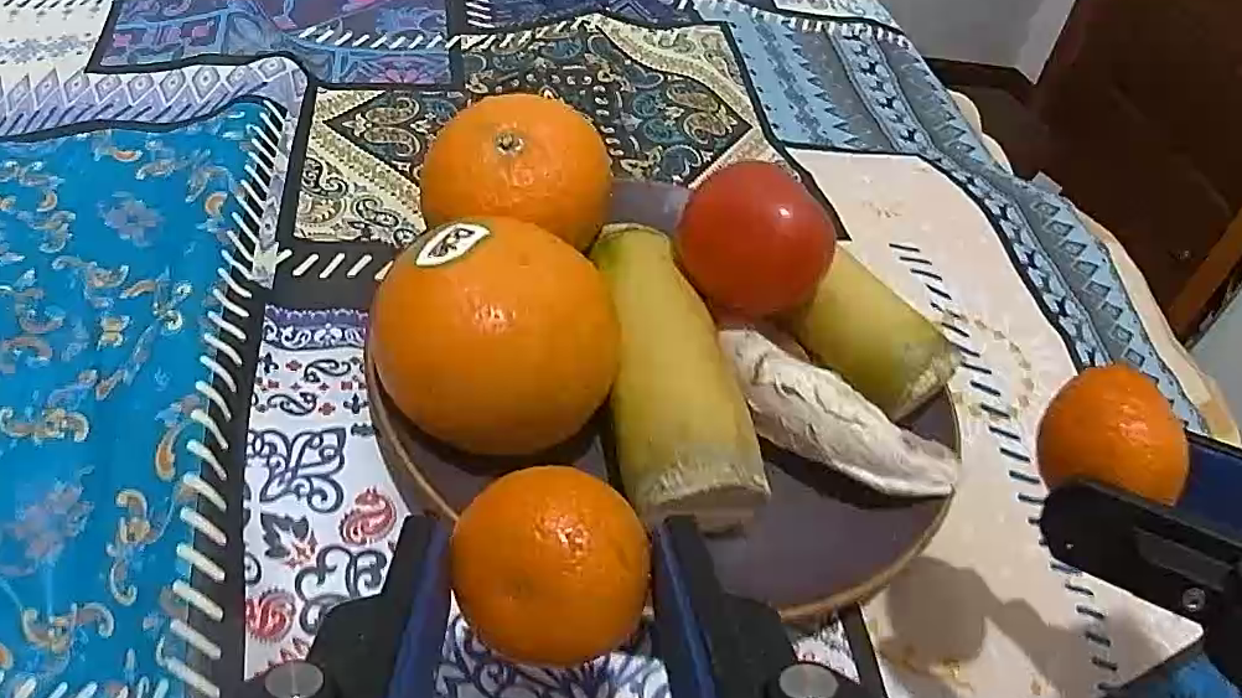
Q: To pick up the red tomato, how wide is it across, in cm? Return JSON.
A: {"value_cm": 4.8}
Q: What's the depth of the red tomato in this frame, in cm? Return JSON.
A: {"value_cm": 21.8}
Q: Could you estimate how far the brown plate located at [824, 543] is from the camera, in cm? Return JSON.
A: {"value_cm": 20.2}
